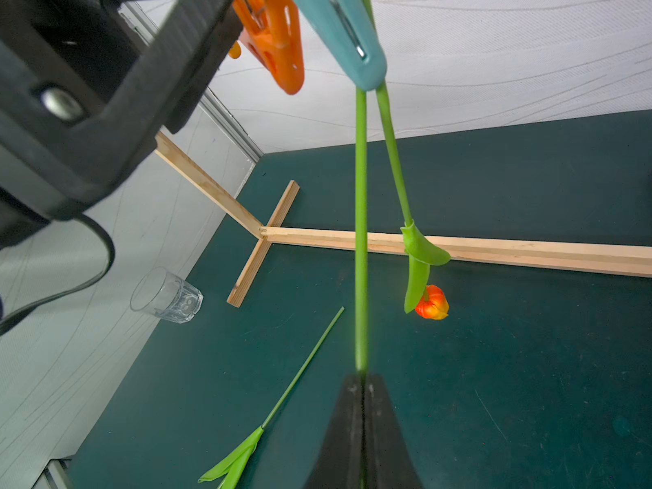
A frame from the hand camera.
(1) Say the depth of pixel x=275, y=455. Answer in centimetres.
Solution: 35.5 centimetres
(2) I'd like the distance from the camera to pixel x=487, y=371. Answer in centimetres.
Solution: 28.5 centimetres
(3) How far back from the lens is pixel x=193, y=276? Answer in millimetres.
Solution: 661 millimetres
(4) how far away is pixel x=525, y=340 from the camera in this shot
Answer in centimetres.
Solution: 28.0 centimetres
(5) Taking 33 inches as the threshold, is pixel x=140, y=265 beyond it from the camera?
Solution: Nope
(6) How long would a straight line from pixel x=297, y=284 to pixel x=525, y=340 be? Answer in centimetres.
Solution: 34.2 centimetres
